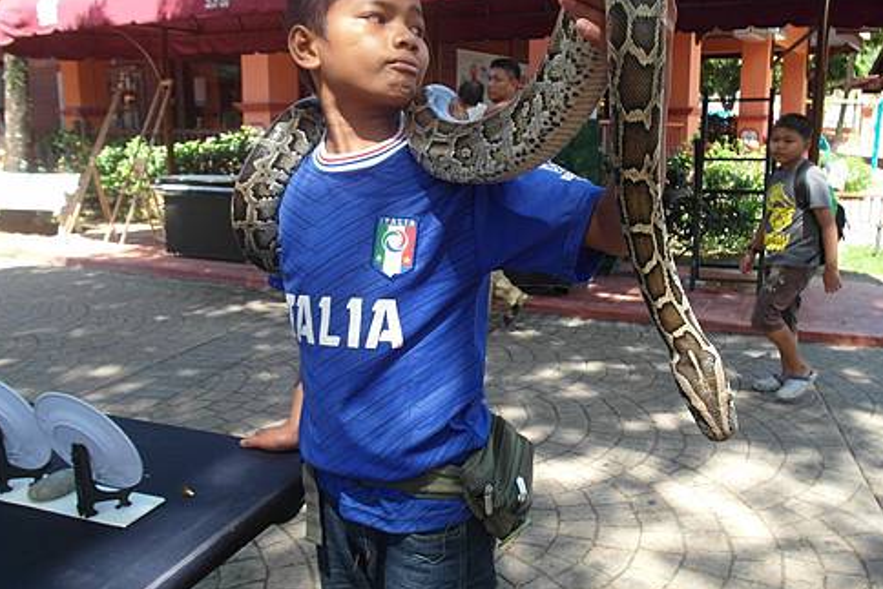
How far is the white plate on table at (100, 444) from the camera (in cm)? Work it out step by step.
Edge pixels: (34, 401), (143, 479)
True span ≈ 33.5 cm
Span in pixels = √((143 − 34)² + (479 − 401)²) = 134 px
Focal length ≈ 790 px
Distance from the camera = focal length × true span / span in pixels = 790 × 33.5 / 134 = 197.5 cm
